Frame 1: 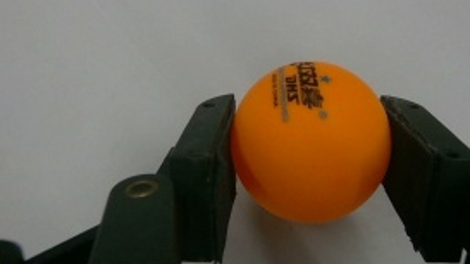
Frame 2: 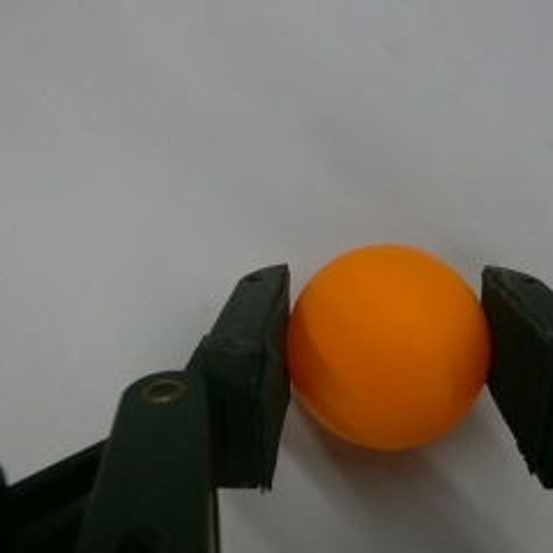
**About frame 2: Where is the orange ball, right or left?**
Right

